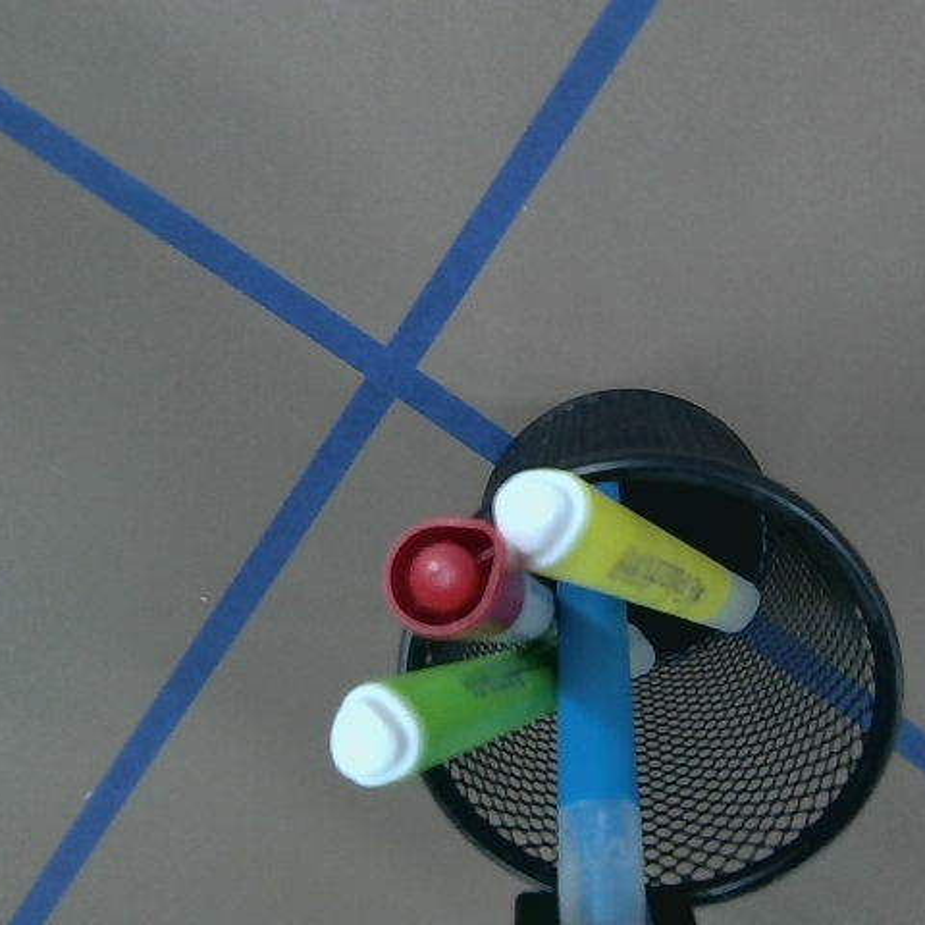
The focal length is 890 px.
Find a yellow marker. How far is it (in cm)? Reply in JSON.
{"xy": [573, 534], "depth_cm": 12.1}
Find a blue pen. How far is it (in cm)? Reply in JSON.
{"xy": [598, 794], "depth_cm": 14.4}
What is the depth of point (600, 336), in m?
0.238
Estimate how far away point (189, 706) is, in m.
0.273
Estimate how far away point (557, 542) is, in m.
0.121
